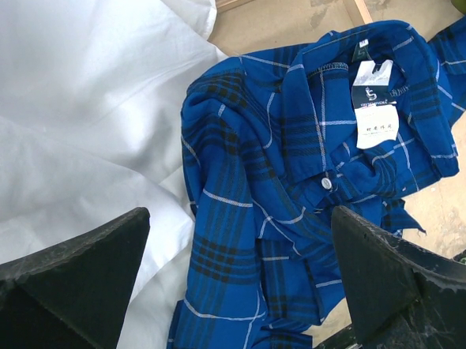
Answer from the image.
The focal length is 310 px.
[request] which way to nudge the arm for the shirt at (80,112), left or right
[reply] Hmm, left.
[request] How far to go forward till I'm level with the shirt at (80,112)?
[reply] Something like 5 inches.
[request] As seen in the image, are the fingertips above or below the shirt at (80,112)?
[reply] In the image, the fingertips are below the shirt at (80,112).
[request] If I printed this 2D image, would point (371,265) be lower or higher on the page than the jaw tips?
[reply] Point (371,265) is lower in the 2D image.
